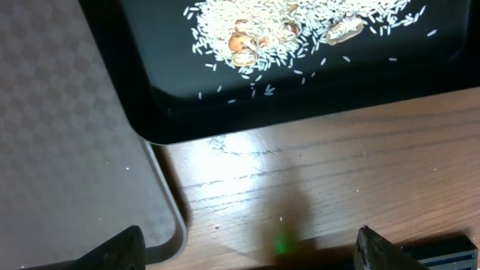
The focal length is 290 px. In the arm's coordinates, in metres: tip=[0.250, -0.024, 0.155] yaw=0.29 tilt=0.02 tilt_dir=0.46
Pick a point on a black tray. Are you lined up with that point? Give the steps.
Black tray: pixel (456, 60)
Going straight down, the gripper lands at: (244, 109)
Offset right in the image ≈ 0.166 m
Offset up in the image ≈ 0.038 m
Image right, in the arm's axes = (cos(yaw), sin(yaw)) = (cos(0.29), sin(0.29)) = (0.958, 0.286)
Image up, in the arm's axes = (-sin(yaw), cos(yaw)) = (-0.286, 0.958)
Move = offset right × image right + offset up × image up = 0.166 × (0.958, 0.286) + 0.038 × (-0.286, 0.958) = (0.148, 0.084) m
New position = tip + move = (0.250, -0.024) + (0.148, 0.084) = (0.398, 0.060) m
Distance to move = √(0.148² + 0.084²) = 0.170 m
Lined up (within 0.02 m)? 0.170 ≥ 0.02, so no
